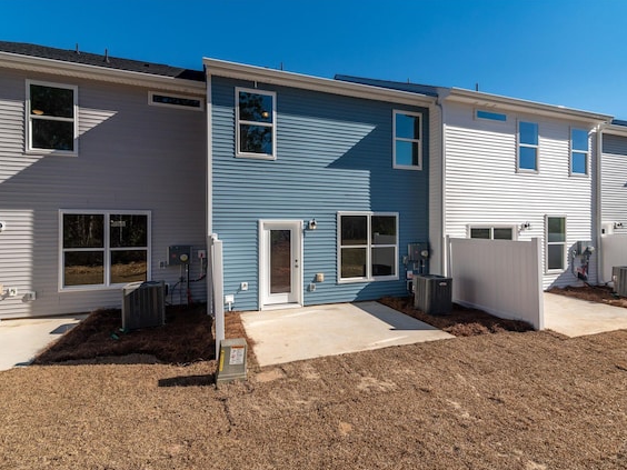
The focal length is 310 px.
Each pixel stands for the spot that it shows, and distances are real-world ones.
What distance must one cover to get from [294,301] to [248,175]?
3112mm

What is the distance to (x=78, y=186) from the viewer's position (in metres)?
6.94

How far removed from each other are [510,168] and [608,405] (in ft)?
23.5

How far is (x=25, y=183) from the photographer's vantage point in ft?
21.8

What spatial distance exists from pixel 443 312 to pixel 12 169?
9531 mm

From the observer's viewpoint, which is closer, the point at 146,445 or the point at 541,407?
the point at 146,445

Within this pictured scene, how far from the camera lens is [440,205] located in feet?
26.3

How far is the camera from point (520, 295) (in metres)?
6.03

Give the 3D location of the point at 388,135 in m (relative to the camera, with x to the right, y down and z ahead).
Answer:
(1.96, -2.60, 8.10)

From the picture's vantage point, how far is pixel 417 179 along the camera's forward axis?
8.37 meters

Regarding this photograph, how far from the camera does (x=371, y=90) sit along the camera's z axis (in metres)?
7.71

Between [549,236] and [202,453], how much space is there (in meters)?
10.5

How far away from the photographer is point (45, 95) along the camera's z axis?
22.3 ft

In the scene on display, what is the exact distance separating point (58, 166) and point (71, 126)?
929 millimetres

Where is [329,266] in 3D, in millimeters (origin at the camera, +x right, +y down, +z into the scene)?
(402, 758, 7616)

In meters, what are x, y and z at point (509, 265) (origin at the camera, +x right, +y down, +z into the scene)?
(3.98, 0.61, 6.27)

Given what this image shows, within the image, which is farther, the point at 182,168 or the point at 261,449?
the point at 182,168

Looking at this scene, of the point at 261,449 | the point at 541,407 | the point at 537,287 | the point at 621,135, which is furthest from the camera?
the point at 621,135

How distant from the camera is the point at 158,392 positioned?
11.7ft

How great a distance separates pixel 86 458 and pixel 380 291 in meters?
6.61

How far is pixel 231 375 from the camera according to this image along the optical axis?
3.79m

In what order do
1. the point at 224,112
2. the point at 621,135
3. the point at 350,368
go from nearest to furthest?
the point at 350,368, the point at 224,112, the point at 621,135

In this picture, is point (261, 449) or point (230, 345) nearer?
point (261, 449)
